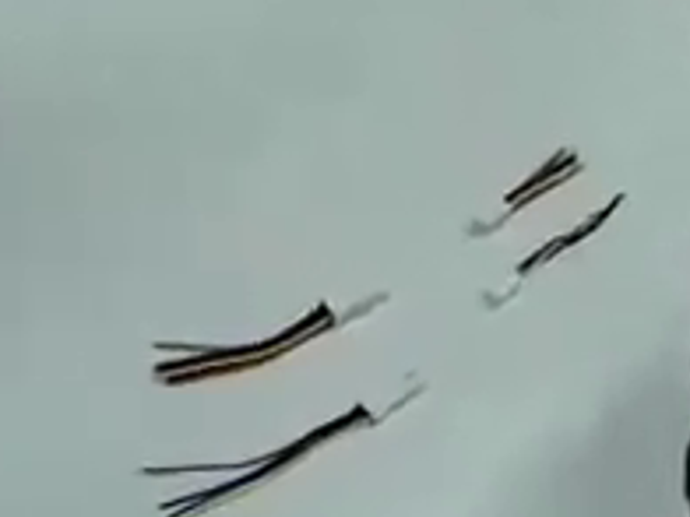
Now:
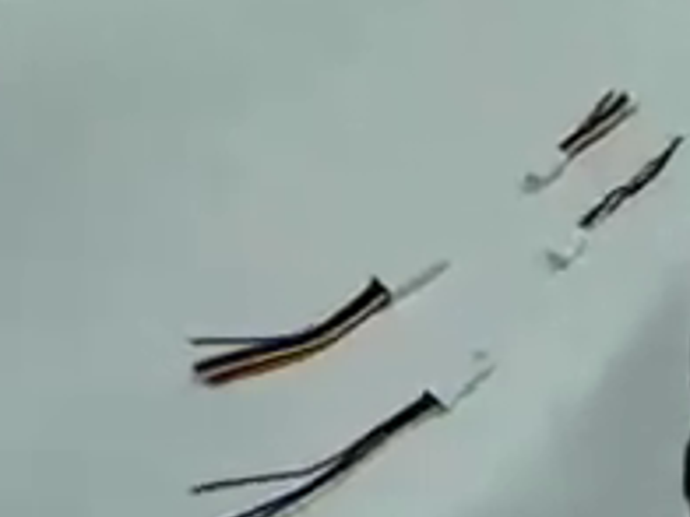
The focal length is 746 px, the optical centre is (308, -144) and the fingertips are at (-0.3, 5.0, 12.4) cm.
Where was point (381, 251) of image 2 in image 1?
[332, 278]
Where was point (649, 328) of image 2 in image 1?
[576, 364]
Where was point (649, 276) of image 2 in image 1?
[580, 319]
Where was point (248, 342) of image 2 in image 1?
[204, 349]
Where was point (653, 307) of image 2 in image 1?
[581, 346]
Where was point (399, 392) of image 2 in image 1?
[335, 402]
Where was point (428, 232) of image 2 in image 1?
[376, 263]
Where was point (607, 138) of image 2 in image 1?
[551, 193]
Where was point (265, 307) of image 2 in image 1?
[222, 320]
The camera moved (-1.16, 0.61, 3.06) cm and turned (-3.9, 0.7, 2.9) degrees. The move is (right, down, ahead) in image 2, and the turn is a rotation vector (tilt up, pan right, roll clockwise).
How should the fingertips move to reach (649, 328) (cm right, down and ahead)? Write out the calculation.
Match in image 1: (576, 364)
Lens distortion: too large to triangulate
Estimated depth ≈ 19.9 cm
Right of the camera ≈ 11.8 cm
Down from the camera ≈ 16.3 cm
Offset = (right, down, depth) − fingertips = (11.8, 16.3, 19.9) − (-0.3, 5.0, 12.4) = (12.1, 11.3, 7.5) cm
Between the fingers? no
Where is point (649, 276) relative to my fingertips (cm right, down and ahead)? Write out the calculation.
Match in image 1: (580, 319)
Lens distortion: too large to triangulate
Estimated depth ≈ 22.1 cm
Right of the camera ≈ 12.5 cm
Down from the camera ≈ 15.4 cm
Offset = (right, down, depth) − fingertips = (12.5, 15.4, 22.1) − (-0.3, 5.0, 12.4) = (12.8, 10.4, 9.7) cm
Between the fingers? no
